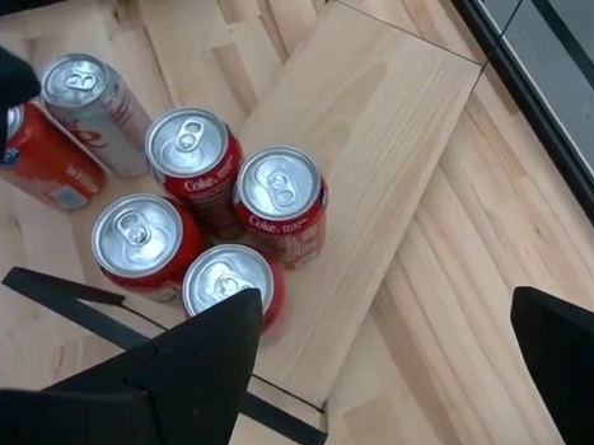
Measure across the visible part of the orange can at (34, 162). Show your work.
Real span: about 6.2 cm
Edge pixels: (14, 184), (62, 134)
Span in the image = sqrt((62 - 14)^2 + (184 - 134)^2) = 69 px
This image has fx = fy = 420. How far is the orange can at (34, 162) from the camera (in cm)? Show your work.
Distance = focal length * real span / span in the image = 420 * 6.2 / 69 = 37.7 cm
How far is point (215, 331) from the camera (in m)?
0.08
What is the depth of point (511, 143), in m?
0.50
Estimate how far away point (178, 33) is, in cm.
50.9
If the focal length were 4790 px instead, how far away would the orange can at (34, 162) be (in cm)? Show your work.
Distance = focal length * real span / span in the image = 4790 * 6.2 / 69 = 430.4 cm
